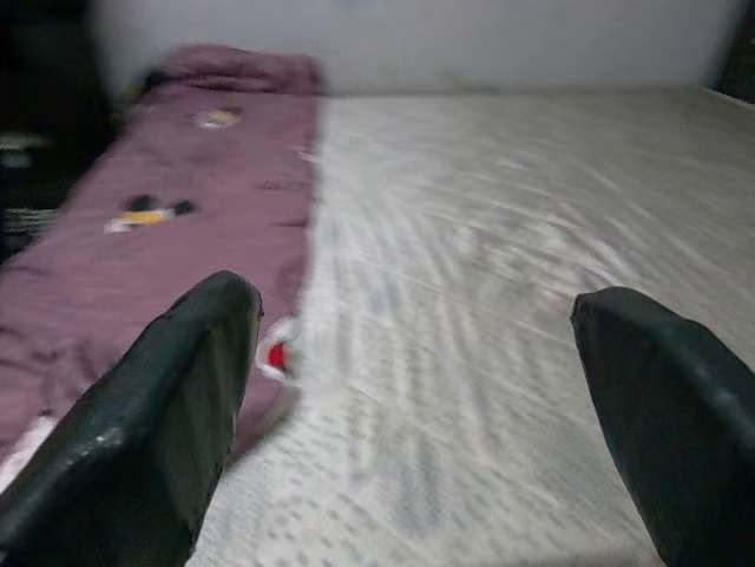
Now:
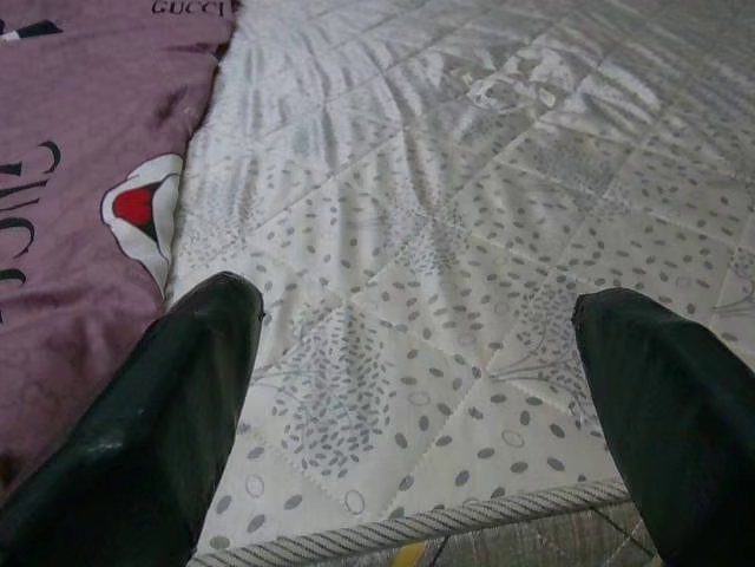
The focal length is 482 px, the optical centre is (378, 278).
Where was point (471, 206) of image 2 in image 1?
[496, 357]
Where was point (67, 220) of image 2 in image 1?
hidden
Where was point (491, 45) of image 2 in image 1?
[505, 219]
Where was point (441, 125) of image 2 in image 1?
[471, 290]
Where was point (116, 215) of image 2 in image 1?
[263, 363]
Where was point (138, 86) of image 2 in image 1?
[258, 258]
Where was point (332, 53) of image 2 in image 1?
[387, 225]
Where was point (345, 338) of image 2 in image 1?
[419, 453]
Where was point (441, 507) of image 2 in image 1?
[487, 566]
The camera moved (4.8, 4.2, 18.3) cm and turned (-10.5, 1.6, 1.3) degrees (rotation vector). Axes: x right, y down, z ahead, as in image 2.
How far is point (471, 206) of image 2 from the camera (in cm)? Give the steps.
Same point in image 1: (496, 357)
Lens distortion: small
Corrected for the turn = (496, 357) rotated by (10.5, -1.6, -1.3) degrees = (481, 265)
Parallax in y = 265 − 206 = 59 px
Pixels from centre = 265 − 278 = -13 px
Depth = (focal length × move down − pixels from centre × move ahead) / parallax = (482 × 4.2 − (-13) × 18.3) / 59 = (2024.4 − (-237.9)) / 59 = 2262.3 / 59 = 38.3 cm
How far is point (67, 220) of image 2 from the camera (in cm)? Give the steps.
Same point in image 1: hidden, so can't triangulate
Estimated depth ≈ 32.3 cm
